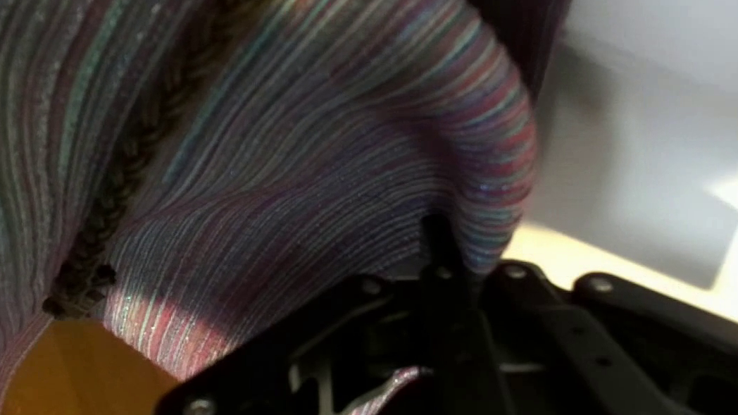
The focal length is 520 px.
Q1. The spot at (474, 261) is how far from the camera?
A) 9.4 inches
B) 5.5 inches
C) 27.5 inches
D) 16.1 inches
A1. B

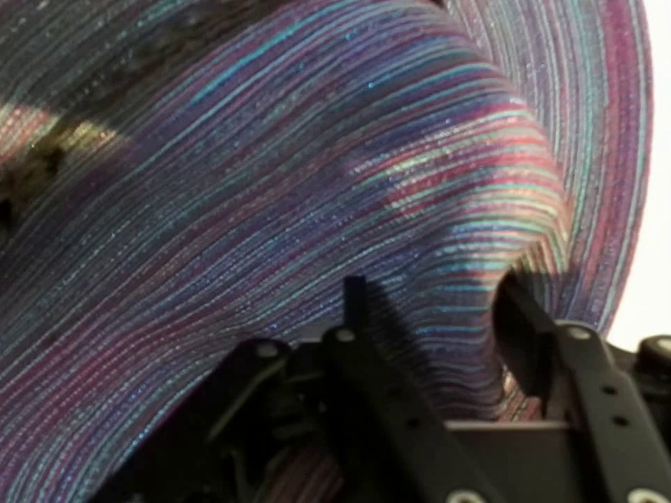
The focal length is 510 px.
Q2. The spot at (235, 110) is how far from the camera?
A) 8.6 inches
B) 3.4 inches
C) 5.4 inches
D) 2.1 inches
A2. C

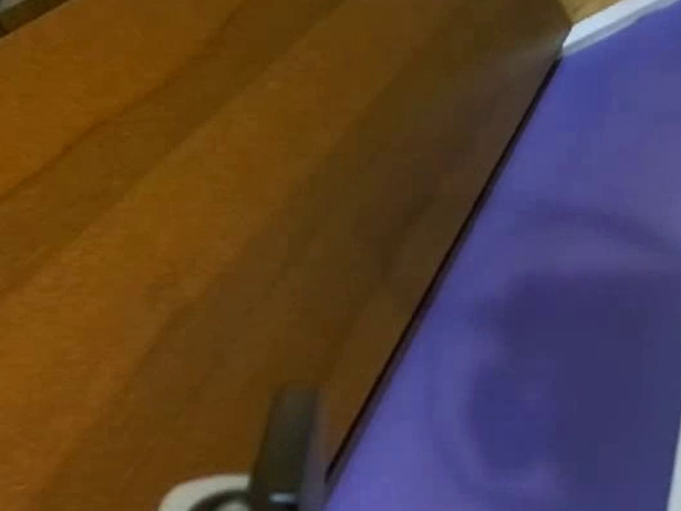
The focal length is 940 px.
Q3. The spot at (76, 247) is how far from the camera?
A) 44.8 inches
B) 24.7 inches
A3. B

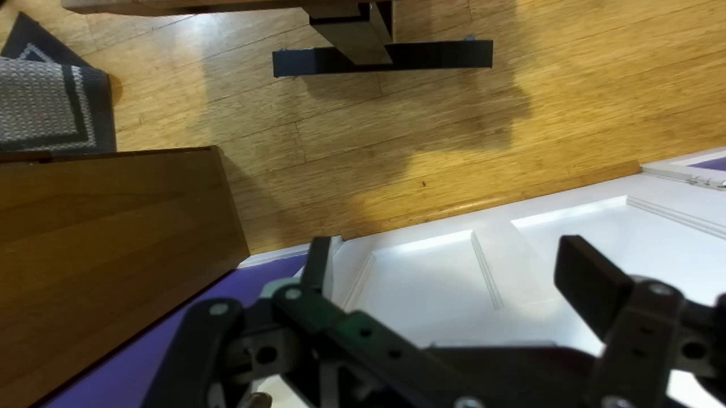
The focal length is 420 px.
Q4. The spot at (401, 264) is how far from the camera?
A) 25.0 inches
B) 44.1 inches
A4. B

